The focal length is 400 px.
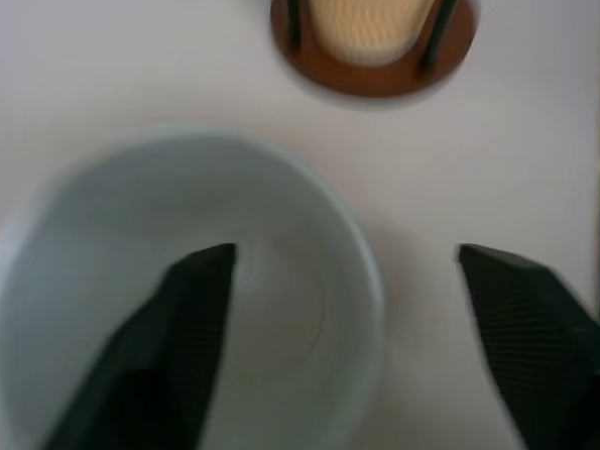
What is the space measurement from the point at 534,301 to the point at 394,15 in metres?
0.139

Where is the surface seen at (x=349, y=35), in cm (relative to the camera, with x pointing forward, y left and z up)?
(18.0, -2.2, 8.6)

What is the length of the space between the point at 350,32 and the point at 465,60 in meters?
0.060

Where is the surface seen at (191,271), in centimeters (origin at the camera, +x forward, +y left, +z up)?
(7.7, 2.1, -0.9)

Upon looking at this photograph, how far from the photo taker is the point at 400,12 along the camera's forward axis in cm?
16.4

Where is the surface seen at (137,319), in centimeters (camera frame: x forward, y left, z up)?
(6.6, 2.7, -1.6)

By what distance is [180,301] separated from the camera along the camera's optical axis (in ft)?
0.228

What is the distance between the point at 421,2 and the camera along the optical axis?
16.3 centimetres

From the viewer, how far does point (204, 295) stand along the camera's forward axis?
7.8 centimetres

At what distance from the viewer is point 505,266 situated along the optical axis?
80 millimetres

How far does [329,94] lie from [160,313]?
15.1cm

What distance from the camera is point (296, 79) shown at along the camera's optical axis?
19.3cm

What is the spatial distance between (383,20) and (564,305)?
14.2 cm

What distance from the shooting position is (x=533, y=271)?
0.074 m

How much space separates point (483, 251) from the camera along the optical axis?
91 millimetres

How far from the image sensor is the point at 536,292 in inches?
2.76
